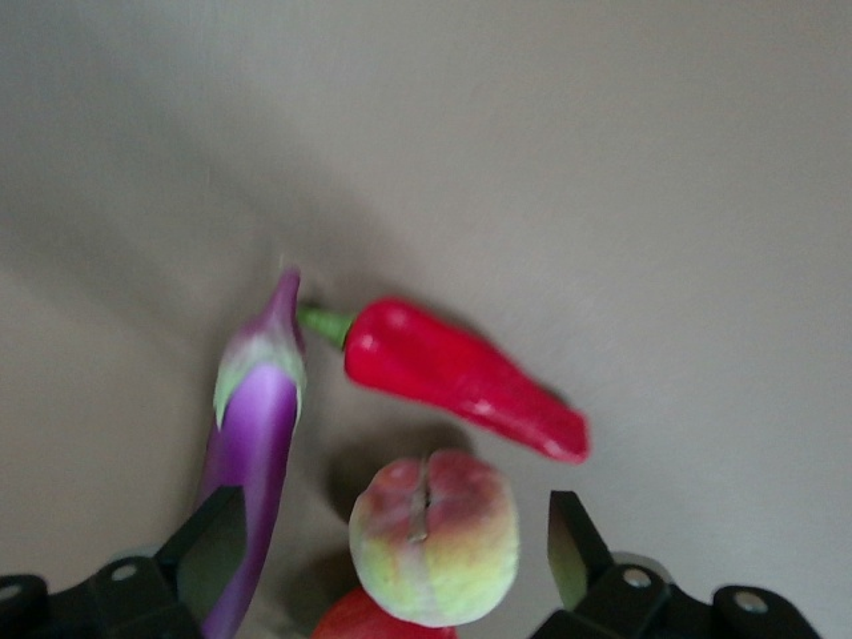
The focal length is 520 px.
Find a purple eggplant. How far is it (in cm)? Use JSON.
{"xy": [261, 369], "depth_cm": 21.4}
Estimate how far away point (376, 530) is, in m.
0.229
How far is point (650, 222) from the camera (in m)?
0.253
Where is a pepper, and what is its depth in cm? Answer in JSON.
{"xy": [404, 352], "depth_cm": 22.5}
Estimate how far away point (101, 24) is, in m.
0.205
